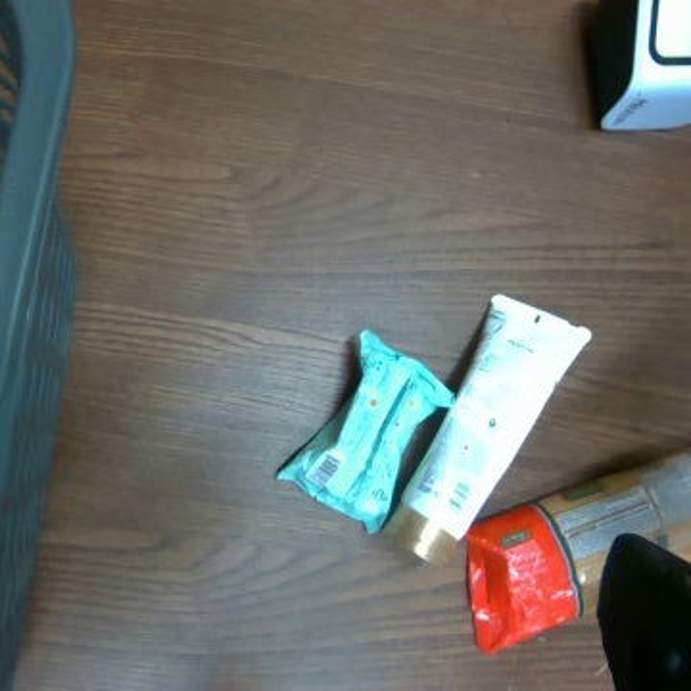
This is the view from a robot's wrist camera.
Input: What side-to-side motion aligns the claw with the tube at column 532, row 344?
Output: Right: 199 mm.
Input: How far do I shift left or right to line up with the teal packet?
Output: Right: 57 mm.
Input: Compute the distance along the gripper's forward axis from the finger tips to the tube at column 532, row 344.
Output: About 346 mm.
